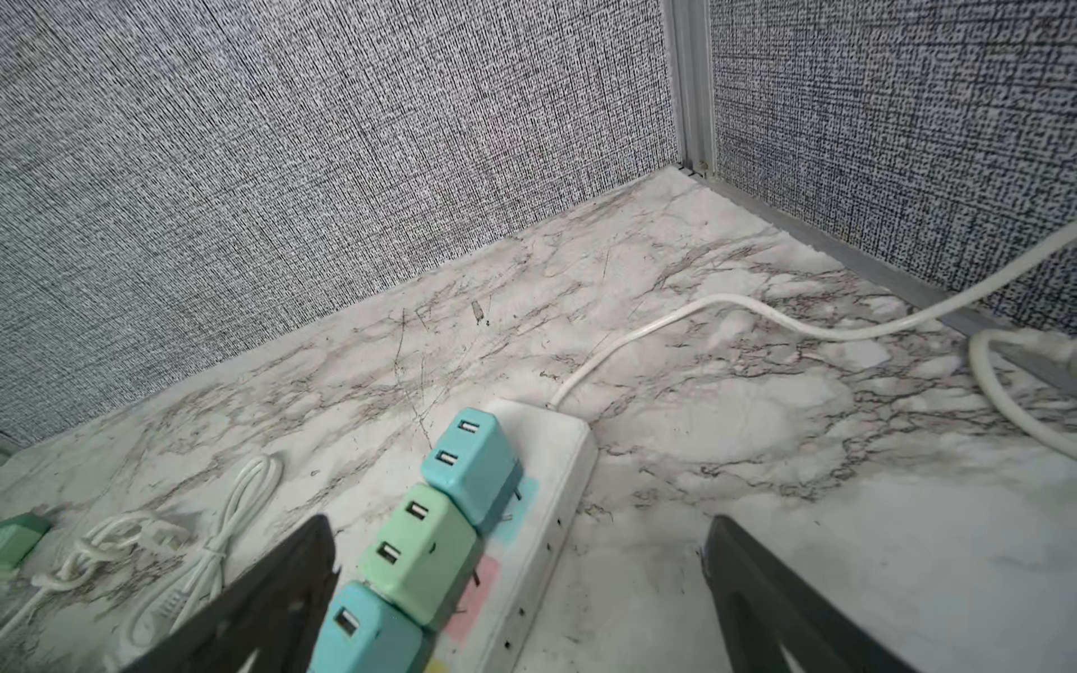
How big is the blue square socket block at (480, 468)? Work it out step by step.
True size ~ 4.9 cm
Edge pixels: (443, 432), (509, 496)
Size in the image = sqrt((509 - 443)**2 + (496 - 432)**2) = 92 px
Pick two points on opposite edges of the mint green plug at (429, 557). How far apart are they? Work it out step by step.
True size ~ 4.1 cm
Edge pixels: (385, 525), (458, 579)
Size in the image = sqrt((458 - 385)**2 + (579 - 525)**2) = 91 px
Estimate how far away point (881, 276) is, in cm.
31.8
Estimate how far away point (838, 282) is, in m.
0.274
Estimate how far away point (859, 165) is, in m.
0.324
